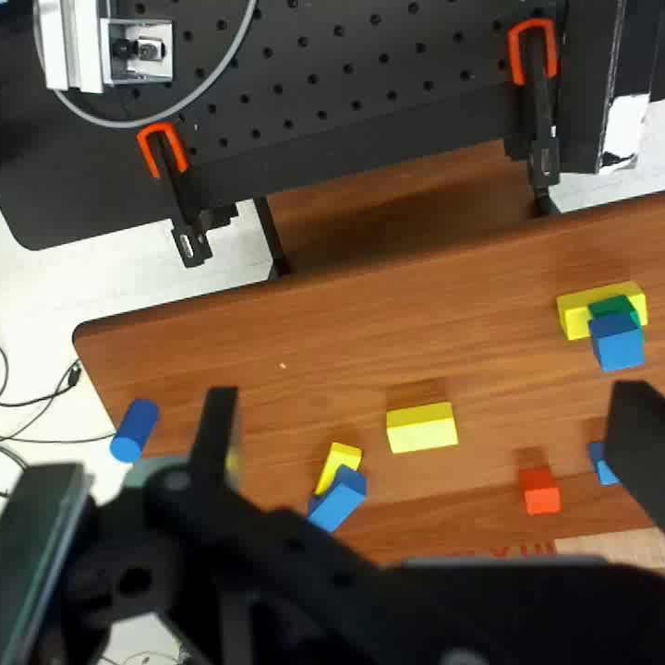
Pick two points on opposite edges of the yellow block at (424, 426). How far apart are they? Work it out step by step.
Actual size ≈ 6.0 cm
Edges: (388, 433), (453, 422)
Size in the image = √((453 − 388)² + (433 − 422)²) = 66 px
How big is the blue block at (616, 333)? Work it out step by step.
Actual size ≈ 4.3 cm
Edges: (612, 313), (623, 369)
Size in the image = √((623 − 612)² + (369 − 313)²) = 57 px
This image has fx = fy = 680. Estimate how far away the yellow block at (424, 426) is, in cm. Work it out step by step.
Distance = focal length × actual size ÷ size in the image = 680 × 6.0 ÷ 66 = 61.8 cm
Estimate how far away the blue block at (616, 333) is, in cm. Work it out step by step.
Distance = focal length × actual size ÷ size in the image = 680 × 4.3 ÷ 57 = 51.3 cm
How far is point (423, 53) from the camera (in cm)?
47.6
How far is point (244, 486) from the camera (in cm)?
69.3
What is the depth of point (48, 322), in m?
1.458
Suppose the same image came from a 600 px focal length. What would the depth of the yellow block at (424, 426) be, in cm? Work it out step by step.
Distance = focal length × actual size ÷ size in the image = 600 × 6.0 ÷ 66 = 54.5 cm
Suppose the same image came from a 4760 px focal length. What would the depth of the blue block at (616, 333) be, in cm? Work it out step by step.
Distance = focal length × actual size ÷ size in the image = 4760 × 4.3 ÷ 57 = 359.1 cm
